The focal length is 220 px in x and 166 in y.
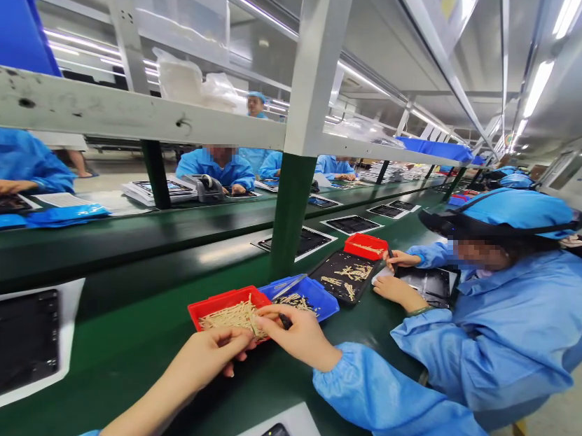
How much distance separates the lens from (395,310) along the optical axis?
472 millimetres

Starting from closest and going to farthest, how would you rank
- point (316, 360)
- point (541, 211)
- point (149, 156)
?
point (316, 360) → point (541, 211) → point (149, 156)

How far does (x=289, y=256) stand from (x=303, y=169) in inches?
8.99

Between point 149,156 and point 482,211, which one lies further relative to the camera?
point 149,156

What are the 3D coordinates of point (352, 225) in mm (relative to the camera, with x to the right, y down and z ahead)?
(294, 45, 1003)

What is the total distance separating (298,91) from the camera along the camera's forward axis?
1.047ft

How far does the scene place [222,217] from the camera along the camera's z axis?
1.263 m

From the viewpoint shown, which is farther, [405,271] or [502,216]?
[405,271]

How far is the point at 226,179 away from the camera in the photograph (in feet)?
4.521

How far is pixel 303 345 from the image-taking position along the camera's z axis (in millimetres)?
282

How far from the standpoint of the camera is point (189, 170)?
1.265m

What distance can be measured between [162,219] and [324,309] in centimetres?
83.7

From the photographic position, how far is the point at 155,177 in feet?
2.903

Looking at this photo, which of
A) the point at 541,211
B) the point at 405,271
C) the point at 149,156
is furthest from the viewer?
the point at 149,156

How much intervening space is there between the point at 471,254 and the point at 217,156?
129.3 cm

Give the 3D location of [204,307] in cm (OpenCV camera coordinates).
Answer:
(-15.7, 21.9, 41.5)

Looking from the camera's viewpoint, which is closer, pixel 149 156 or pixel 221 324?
pixel 221 324

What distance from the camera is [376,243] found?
2.471ft

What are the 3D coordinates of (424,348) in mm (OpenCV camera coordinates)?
(239, 309, 343)

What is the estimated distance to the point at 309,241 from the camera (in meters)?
0.802

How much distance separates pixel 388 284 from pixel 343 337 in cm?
19.3

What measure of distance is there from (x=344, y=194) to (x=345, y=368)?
2112 mm

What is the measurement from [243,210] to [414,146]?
1.454 metres
